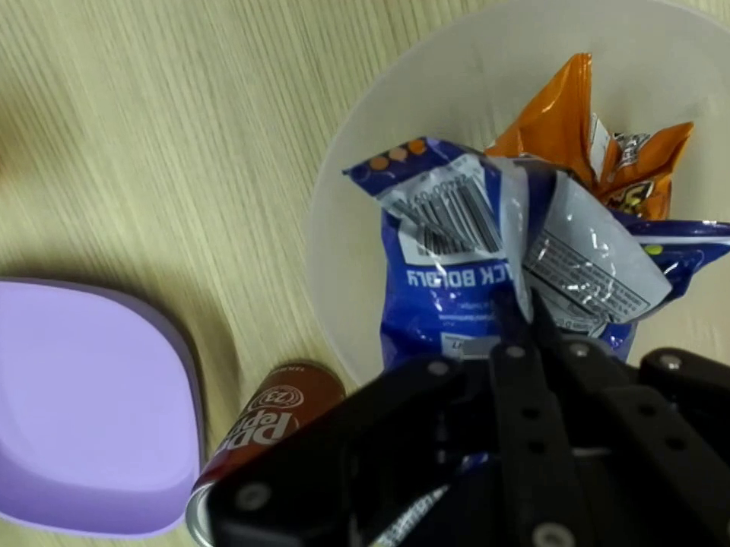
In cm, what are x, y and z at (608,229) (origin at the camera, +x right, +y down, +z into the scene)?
(6.7, -1.2, 14.7)

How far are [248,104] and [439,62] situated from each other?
0.116m

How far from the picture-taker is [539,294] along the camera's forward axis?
0.494 feet

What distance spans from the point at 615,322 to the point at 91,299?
31.6 cm

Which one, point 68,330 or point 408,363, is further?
point 68,330

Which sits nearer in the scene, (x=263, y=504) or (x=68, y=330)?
(x=263, y=504)

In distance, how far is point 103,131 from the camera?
1.054ft

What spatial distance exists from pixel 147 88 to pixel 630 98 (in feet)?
0.819

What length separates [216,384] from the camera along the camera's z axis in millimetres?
371

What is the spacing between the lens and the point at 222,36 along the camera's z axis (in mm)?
290

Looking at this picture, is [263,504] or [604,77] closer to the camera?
[263,504]

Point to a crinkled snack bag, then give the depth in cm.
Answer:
[440,311], 15.7 cm

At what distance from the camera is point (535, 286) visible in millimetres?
153

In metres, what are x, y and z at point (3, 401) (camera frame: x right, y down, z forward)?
(-0.246, 0.088, 0.405)

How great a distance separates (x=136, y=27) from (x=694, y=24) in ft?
0.902

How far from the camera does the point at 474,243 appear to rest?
0.492 feet

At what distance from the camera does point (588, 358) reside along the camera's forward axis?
0.382ft

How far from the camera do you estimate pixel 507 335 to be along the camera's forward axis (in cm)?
13.2
